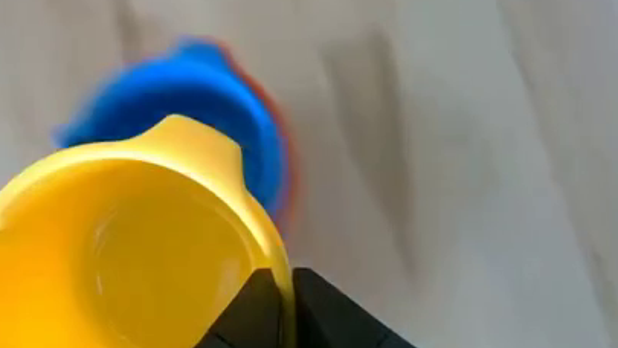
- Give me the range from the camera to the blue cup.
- approximately 17.8 cm
